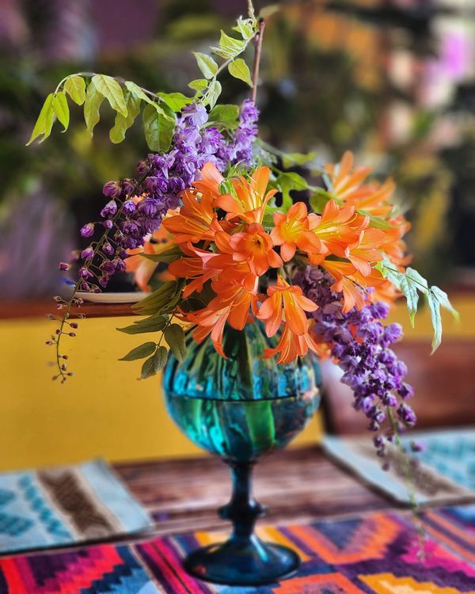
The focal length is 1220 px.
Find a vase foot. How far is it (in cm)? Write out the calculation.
Location: (242, 562)
Opposite edges: (184, 564), (299, 561)
Size in pixels = √((299 - 184)² + (564 - 561)²) = 115 px
Real size ≈ 11.9 cm
Distance = focal length · real size / size in pixels = 1220 · 11.9 / 115 = 126.2 cm
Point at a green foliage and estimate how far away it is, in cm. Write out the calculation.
Location: (412, 295)
Opposite edges: (385, 258), (441, 340)
Size in pixels = √((441 - 385)² + (340 - 258)²) = 99 px
Real size ≈ 9.0 cm
Distance = focal length · real size / size in pixels = 1220 · 9.0 / 99 = 110.9 cm
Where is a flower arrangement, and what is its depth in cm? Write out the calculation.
Location: (245, 237)
Opposite edges: (55, 91), (410, 389)
Size in pixels = √((410 - 55)² + (389 - 91)²) = 463 px
Real size ≈ 41.7 cm
Distance = focal length · real size / size in pixels = 1220 · 41.7 / 463 = 109.9 cm
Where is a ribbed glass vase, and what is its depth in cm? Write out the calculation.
Location: (240, 435)
Opposite edges: (240, 333), (242, 584)
Size in pixels = √((242 - 240)² + (584 - 333)²) = 251 px
Real size ≈ 25.3 cm
Distance = focal length · real size / size in pixels = 1220 · 25.3 / 251 = 123.0 cm
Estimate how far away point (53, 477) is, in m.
1.57
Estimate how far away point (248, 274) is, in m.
1.06
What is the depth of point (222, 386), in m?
1.21
